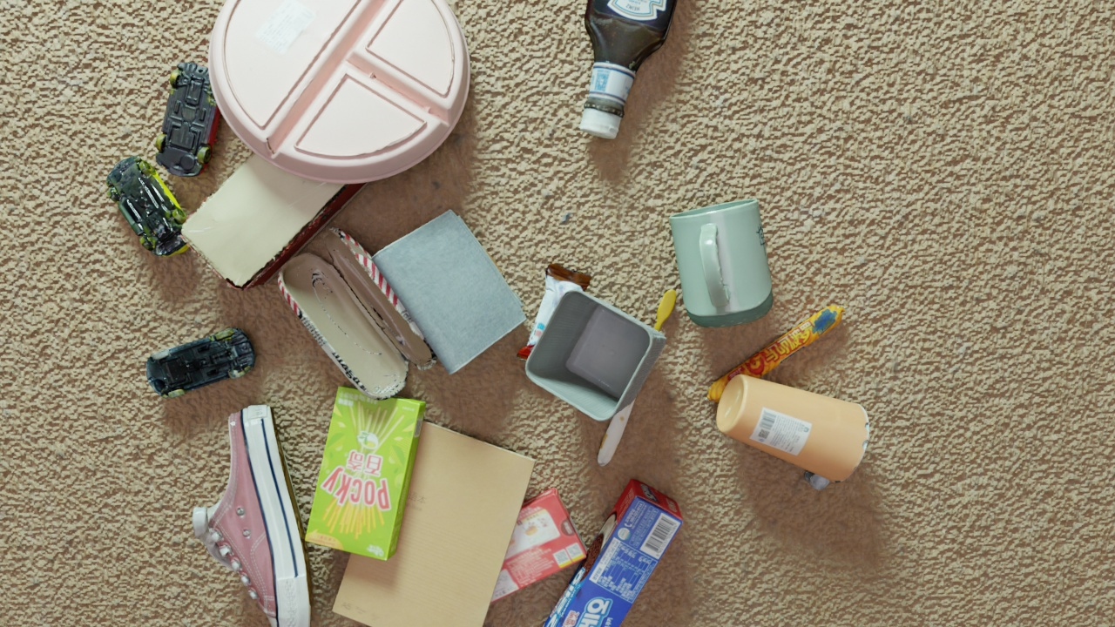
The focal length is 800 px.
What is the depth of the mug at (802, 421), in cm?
75.3
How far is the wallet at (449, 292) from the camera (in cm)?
75.4
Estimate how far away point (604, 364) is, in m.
0.68
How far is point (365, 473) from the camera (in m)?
0.77
